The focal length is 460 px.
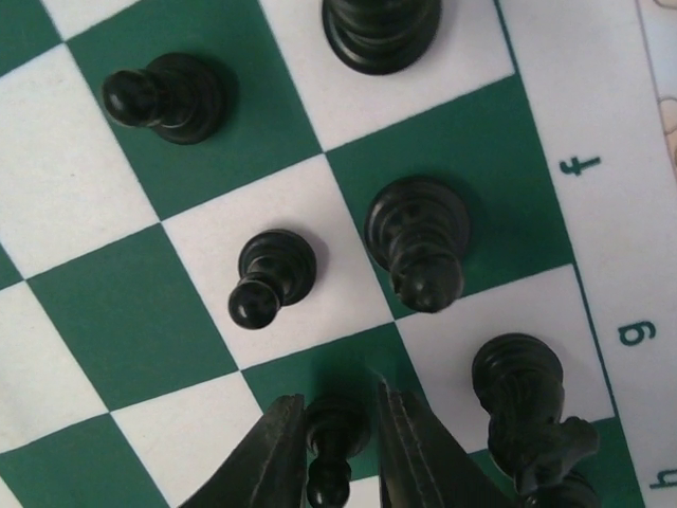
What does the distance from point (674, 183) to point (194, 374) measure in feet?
0.344

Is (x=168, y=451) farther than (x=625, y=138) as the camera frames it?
Yes

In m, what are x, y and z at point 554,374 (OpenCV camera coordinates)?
(0.043, 0.024, 0.089)

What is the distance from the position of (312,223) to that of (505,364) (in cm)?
4.7

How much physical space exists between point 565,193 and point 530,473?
4.9 cm

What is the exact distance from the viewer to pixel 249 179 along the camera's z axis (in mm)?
89

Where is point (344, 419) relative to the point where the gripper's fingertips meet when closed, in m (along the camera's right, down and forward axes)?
(-0.001, 0.000, 0.001)

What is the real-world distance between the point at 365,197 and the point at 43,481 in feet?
0.376

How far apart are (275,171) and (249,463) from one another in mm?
51

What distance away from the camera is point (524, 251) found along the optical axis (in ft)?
0.288

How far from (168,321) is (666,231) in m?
0.102

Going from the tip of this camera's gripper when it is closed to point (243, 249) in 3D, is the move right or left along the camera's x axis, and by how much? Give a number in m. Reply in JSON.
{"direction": "left", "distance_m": 0.021}

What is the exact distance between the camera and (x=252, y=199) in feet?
0.296

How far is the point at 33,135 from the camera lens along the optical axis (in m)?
0.091

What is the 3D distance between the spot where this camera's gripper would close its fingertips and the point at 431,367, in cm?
2.0

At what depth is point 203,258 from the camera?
95 millimetres

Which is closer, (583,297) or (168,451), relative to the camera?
(583,297)

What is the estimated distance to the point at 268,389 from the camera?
0.104 m

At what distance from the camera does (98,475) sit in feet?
0.385

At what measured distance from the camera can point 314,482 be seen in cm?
8.6

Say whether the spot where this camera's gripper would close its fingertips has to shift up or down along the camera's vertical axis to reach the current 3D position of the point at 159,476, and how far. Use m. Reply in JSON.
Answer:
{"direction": "down", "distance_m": 0.022}

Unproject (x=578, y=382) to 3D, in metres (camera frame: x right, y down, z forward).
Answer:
(0.051, 0.027, 0.095)

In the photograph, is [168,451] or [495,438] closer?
[495,438]

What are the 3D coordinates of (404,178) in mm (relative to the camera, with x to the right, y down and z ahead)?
(12, -14, 86)

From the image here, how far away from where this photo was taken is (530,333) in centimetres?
9.3
